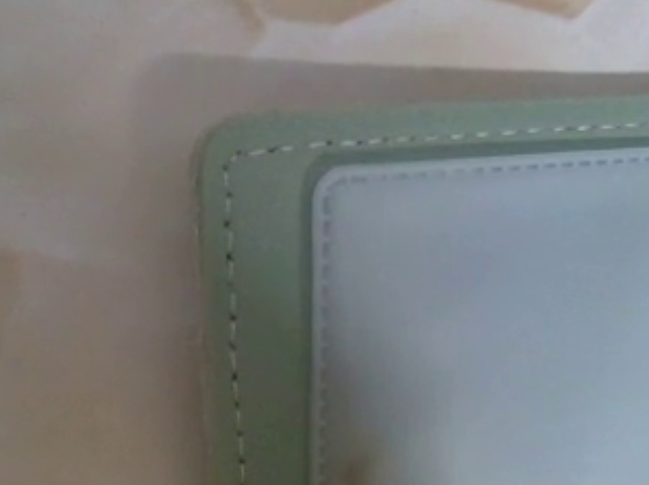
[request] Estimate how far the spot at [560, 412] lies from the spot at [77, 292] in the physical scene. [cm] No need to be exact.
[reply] 6 cm
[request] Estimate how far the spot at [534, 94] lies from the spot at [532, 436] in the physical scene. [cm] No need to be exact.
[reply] 4 cm
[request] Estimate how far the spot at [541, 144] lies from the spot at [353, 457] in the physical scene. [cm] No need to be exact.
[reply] 4 cm
